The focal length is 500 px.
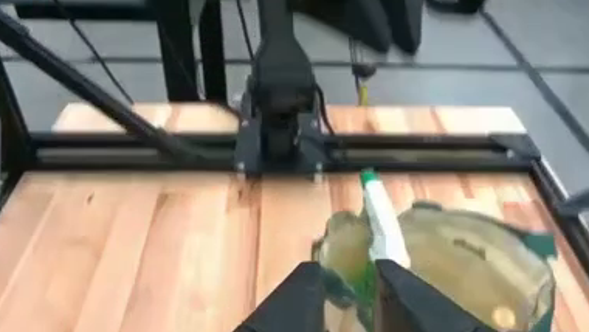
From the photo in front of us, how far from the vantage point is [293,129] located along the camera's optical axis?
2.294ft

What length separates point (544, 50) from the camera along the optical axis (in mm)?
3202

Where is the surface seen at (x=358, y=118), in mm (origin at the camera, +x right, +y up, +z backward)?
(107, 77, -839)

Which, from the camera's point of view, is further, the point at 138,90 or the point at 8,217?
the point at 138,90

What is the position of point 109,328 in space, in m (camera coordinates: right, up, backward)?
(-0.191, -0.168, -0.510)

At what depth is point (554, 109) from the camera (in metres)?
2.624

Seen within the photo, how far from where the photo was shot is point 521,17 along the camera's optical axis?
142.41 inches

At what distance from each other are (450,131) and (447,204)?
0.175 metres

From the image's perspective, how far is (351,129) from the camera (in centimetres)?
81.1

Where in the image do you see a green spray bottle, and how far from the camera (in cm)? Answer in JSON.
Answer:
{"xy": [383, 230], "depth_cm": 40.9}

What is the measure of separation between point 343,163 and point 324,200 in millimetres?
77

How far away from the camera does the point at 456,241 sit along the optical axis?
0.464 m

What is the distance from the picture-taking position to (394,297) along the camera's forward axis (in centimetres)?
8.4

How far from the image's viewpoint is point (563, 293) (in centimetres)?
55.8

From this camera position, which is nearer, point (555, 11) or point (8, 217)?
point (8, 217)

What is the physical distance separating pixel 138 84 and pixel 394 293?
2.764 m

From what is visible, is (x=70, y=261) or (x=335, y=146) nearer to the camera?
(x=70, y=261)

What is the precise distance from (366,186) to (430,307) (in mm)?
362
